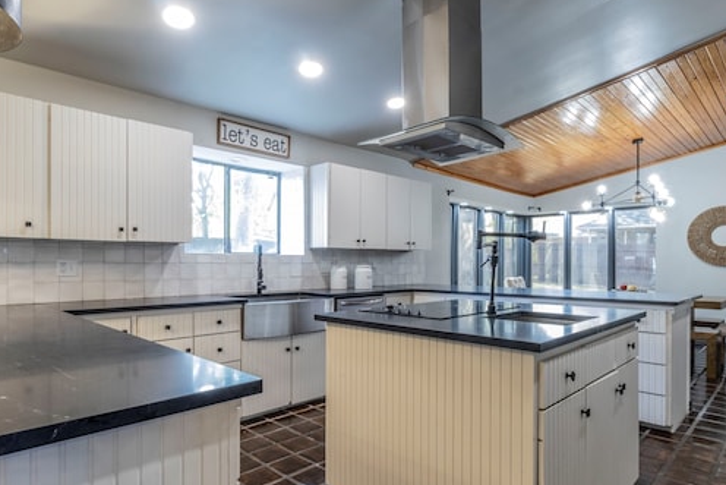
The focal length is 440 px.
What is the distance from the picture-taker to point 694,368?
4.81 meters

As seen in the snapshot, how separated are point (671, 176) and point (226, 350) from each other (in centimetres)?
679

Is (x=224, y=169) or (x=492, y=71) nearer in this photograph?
(x=492, y=71)

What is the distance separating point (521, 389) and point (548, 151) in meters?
5.08

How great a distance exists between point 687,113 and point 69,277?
616 cm

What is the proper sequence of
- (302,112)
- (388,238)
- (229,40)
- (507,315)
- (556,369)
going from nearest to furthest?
(556,369), (507,315), (229,40), (302,112), (388,238)

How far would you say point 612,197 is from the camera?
282 inches

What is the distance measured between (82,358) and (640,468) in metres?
2.91

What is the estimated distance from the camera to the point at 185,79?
3210 millimetres

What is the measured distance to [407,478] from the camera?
5.92 feet

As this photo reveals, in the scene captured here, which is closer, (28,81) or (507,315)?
(507,315)

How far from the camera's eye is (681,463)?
2.53 m

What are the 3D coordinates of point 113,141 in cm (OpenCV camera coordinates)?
(-165, -66, 299)

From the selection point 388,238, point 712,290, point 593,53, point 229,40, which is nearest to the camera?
point 229,40

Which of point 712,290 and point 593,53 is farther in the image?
point 712,290

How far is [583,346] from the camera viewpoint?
5.80 feet

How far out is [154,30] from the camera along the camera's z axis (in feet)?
8.50

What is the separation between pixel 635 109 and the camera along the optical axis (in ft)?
15.6

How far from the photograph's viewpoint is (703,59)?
3.77 meters

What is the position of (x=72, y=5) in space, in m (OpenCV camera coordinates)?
(-1.48, -1.20, 2.35)

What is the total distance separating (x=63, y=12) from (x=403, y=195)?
338 cm

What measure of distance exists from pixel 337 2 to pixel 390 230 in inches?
108

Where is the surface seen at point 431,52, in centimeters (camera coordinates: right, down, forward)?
(36, -99, 237)
